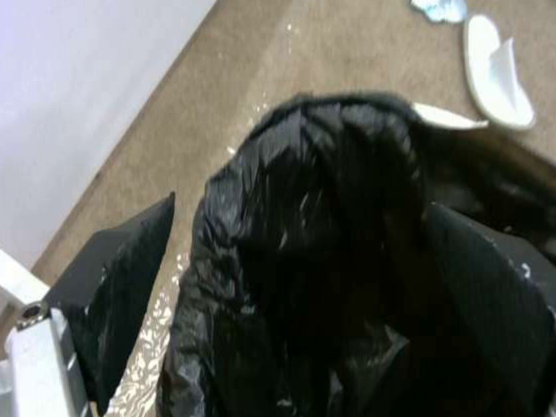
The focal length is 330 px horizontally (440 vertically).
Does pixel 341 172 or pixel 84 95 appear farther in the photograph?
pixel 84 95

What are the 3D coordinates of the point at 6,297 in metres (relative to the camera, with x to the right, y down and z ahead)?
(-0.334, 0.083, 0.397)

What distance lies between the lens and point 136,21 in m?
0.485

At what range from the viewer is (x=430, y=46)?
0.719m

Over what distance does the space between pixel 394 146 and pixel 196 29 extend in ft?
1.877

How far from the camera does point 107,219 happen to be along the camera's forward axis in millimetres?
493

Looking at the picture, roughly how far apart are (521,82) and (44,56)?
84.5cm

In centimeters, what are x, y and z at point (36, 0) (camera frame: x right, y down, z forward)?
(-25.0, -16.1, 33.6)

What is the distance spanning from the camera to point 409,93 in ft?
2.138

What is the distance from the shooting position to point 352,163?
0.716ft

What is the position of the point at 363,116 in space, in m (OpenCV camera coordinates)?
(0.056, -0.045, 0.212)

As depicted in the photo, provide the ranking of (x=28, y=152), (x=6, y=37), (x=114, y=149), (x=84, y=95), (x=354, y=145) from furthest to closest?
(x=114, y=149), (x=84, y=95), (x=28, y=152), (x=6, y=37), (x=354, y=145)

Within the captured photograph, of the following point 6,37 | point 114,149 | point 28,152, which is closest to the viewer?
point 6,37

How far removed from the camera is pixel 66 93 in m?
0.403

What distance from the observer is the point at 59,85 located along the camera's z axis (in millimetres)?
388

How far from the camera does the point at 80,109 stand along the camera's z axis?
429 mm

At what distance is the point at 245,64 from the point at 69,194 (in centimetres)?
37.0

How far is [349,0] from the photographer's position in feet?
2.548

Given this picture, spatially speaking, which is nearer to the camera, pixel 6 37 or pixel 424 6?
pixel 6 37

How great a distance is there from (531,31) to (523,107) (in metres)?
0.271

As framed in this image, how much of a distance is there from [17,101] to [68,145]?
0.086 meters

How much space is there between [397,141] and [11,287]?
0.400m
